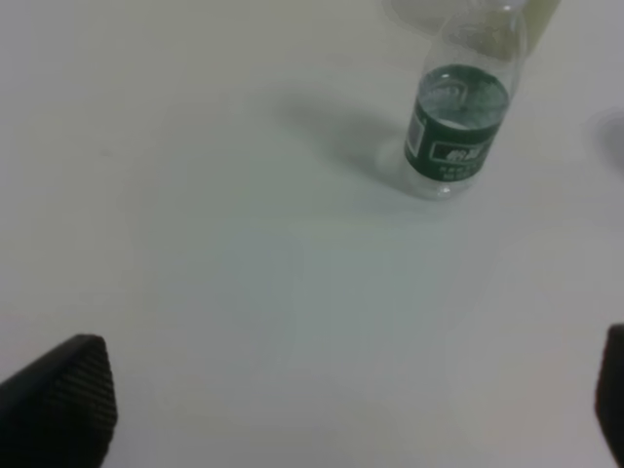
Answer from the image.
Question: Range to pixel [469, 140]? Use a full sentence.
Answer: Pixel [469, 140] lies at roughly 34.4 cm from the camera.

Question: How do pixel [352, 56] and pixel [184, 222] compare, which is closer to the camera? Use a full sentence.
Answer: From the camera's viewpoint, the closer of pixel [352, 56] and pixel [184, 222] is pixel [184, 222].

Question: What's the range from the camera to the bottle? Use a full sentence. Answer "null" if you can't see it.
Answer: The bottle has a depth from the camera of 33.5 cm.

